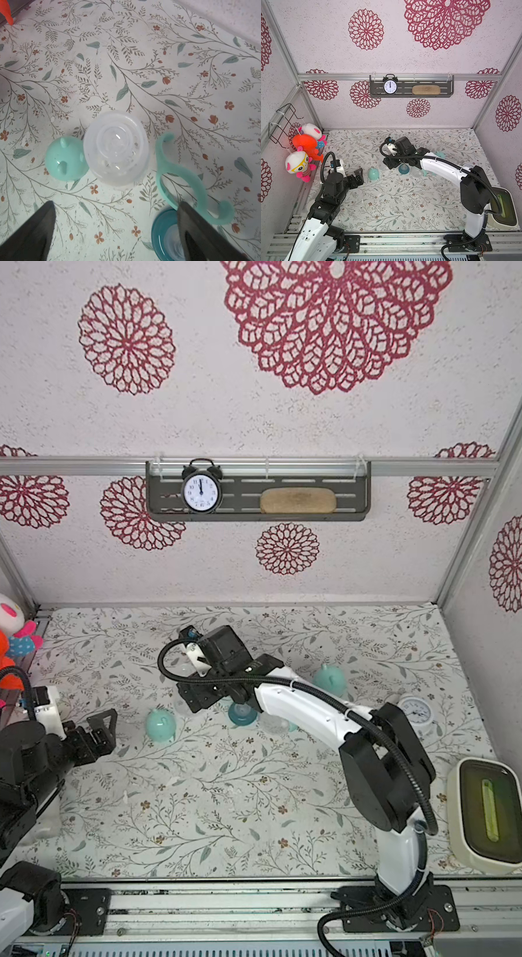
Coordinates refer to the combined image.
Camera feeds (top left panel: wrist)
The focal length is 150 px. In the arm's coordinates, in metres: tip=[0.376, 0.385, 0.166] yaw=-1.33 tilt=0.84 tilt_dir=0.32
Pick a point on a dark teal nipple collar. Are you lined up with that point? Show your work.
Dark teal nipple collar: at (164, 232)
Going straight down, the gripper lands at: (124, 198)
Gap right in the picture ≈ 0.054 m
Gap up in the picture ≈ -0.036 m
Picture right, in the arm's axes = (cos(yaw), sin(yaw)) = (cos(-1.33), sin(-1.33)) = (0.238, -0.971)
Picture up, in the arm's axes = (-sin(yaw), cos(yaw)) = (0.971, 0.238)
Move = gap right × picture right + gap up × picture up = 0.054 × (0.238, -0.971) + (-0.036) × (0.971, 0.238) = (-0.022, -0.061) m
Goal = tip + move = (0.376, 0.385) + (-0.022, -0.061) = (0.354, 0.324) m
Distance to move = √((-0.022)² + (-0.061)²) = 0.065 m
Lined up (within 0.02 m)? 0.065 ≥ 0.02, so no
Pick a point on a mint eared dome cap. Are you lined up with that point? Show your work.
Mint eared dome cap: at (65, 160)
Going straight down, the gripper lands at: (124, 198)
Gap right in the picture ≈ -0.080 m
Gap up in the picture ≈ 0.046 m
Picture right, in the arm's axes = (cos(yaw), sin(yaw)) = (cos(-1.33), sin(-1.33)) = (0.238, -0.971)
Picture up, in the arm's axes = (-sin(yaw), cos(yaw)) = (0.971, 0.238)
Move = gap right × picture right + gap up × picture up = -0.080 × (0.238, -0.971) + 0.046 × (0.971, 0.238) = (0.026, 0.089) m
Goal = tip + move = (0.376, 0.385) + (0.026, 0.089) = (0.402, 0.474) m
Distance to move = √(0.026² + 0.089²) = 0.093 m
Lined up (within 0.02 m)? 0.093 ≥ 0.02, so no
